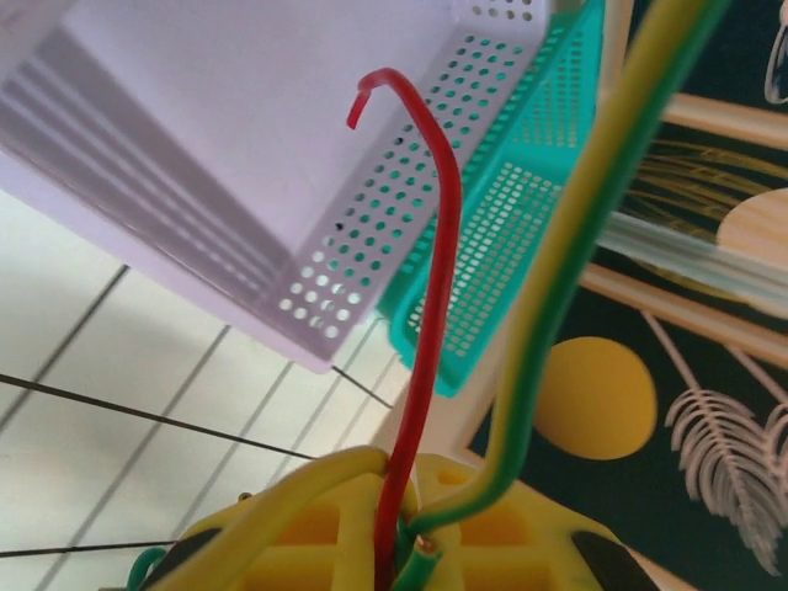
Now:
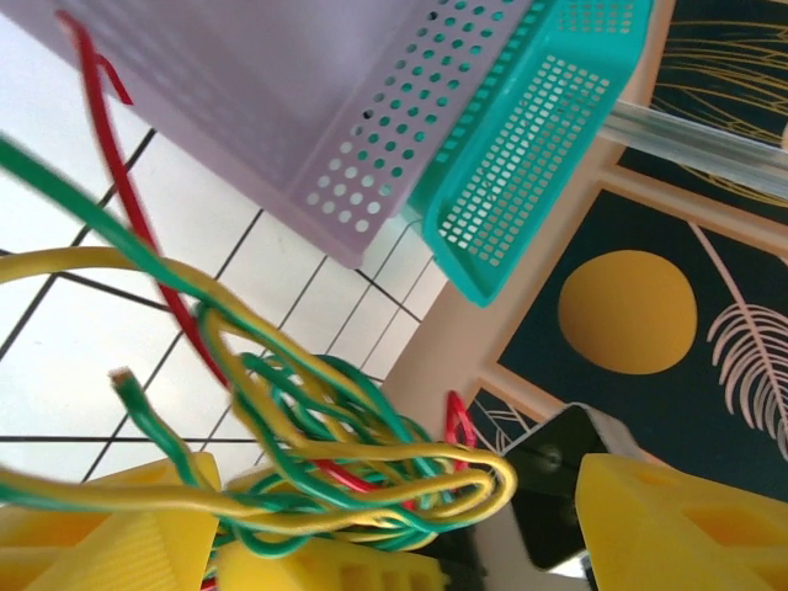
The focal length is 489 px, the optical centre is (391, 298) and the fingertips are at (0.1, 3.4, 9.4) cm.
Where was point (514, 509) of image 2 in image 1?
out of view
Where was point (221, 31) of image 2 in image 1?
[203, 165]
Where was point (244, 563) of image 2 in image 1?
out of view
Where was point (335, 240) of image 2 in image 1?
[304, 351]
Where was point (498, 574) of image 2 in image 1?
out of view
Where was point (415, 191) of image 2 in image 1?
[382, 299]
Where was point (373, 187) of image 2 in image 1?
[343, 295]
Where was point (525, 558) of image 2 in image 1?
out of view
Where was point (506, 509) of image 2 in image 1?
out of view
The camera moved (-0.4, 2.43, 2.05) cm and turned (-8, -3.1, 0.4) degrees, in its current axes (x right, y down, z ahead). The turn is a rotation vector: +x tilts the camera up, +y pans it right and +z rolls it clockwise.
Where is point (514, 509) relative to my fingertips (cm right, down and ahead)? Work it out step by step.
Match in image 1: out of view, so can't triangulate
Estimated depth: about 16.3 cm
Right of the camera = (x - centre x) * depth / focal length = (514 - 391) * 16.3 / 489 = 4.1 cm
Down from the camera = (y - centre y) * depth / focal length = (509 - 298) * 16.3 / 489 = 7.0 cm
From the fingertips = (right, down, depth) - fingertips = (4.1, 7.0, 16.3) - (0.1, 3.4, 9.4) = (4.0, 3.6, 6.9) cm
Between the fingers? no
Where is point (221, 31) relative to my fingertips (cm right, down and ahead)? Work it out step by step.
Match in image 1: (203, 165)
Lens distortion: small
Without the rotation = (203, 165) rotated by (8, 3.1, -0.4) degrees = (223, 93)
Shift in y = 93 - 31 = 62 px
Pixels from centre = 93 - 298 = -205 px
Depth = (focal length * move down - pixels from centre * move ahead) / shift = (489 * 2.43 - (-205) * 2.05) / 62 = (1188.27 - (-420.25)) / 62 = 1608.52 / 62 = 25.9 cm
Right of the camera: about -9.2 cm
Down from the camera: about -14.3 cm
From the fingertips = (right, down, depth) - fingertips = (-9.2, -14.3, 25.9) - (0.1, 3.4, 9.4) = (-9.3, -17.7, 16.5) cm
Between the fingers? no
